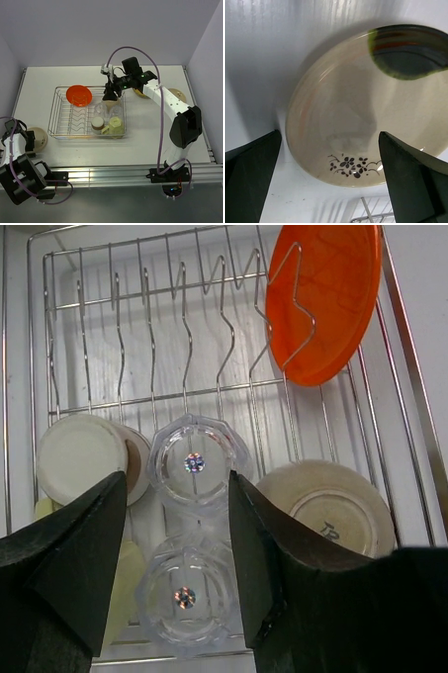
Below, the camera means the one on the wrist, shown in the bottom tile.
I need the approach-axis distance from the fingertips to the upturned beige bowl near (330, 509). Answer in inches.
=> Estimated 1.9 in.
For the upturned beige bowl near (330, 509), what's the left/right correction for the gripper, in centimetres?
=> 10.0 cm right.
